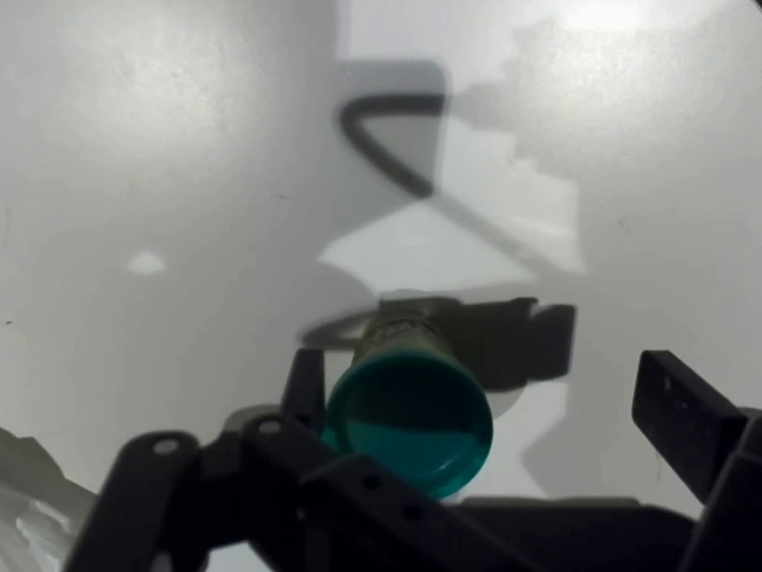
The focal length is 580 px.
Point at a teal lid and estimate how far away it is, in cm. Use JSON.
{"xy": [406, 415], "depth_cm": 17.7}
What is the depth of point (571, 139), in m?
0.199
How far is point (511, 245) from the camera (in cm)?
21.2
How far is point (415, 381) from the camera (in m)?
0.174
